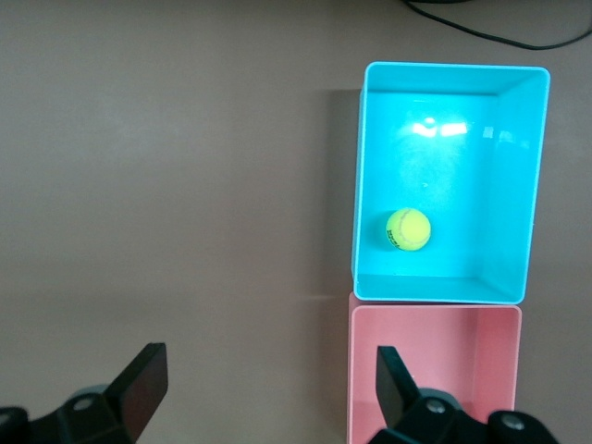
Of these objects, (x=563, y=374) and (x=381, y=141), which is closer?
(x=381, y=141)

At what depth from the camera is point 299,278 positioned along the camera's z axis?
1.981 ft

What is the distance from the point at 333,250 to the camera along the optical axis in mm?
597

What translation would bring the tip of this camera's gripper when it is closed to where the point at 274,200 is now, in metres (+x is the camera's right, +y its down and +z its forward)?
(-0.028, -0.098, 0.424)

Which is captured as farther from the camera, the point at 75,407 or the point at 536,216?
the point at 536,216

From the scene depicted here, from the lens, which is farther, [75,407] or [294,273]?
[294,273]

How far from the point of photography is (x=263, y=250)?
1.964 ft

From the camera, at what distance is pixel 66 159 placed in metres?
0.584

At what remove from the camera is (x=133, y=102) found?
571mm

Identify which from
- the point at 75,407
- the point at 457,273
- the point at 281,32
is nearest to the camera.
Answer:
the point at 75,407

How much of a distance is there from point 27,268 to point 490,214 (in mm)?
782

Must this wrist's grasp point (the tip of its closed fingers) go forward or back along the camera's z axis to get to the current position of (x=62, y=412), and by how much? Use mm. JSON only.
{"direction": "back", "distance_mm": 61}

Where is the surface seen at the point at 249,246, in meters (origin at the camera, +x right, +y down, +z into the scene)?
(-0.082, 0.038, 0.598)

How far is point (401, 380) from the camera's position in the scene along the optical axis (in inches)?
4.68

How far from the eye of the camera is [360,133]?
525 millimetres

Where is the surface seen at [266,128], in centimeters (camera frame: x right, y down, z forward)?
(-5.0, -15.3, 57.4)

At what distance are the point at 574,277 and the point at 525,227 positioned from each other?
0.205 metres

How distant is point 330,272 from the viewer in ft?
1.975

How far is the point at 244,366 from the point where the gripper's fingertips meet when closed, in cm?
50.5

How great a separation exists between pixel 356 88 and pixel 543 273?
438 mm

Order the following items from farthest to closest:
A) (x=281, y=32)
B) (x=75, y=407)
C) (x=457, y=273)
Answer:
(x=457, y=273) > (x=281, y=32) > (x=75, y=407)

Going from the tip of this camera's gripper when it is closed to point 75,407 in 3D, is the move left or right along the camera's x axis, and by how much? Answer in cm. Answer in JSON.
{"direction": "left", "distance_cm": 5.4}

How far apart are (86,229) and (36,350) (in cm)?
23.9

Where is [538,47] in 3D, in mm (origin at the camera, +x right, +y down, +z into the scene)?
(375, -274, 552)

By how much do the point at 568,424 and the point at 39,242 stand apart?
0.972 meters

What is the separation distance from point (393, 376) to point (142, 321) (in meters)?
0.590

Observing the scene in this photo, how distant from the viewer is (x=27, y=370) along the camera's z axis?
63.0 cm
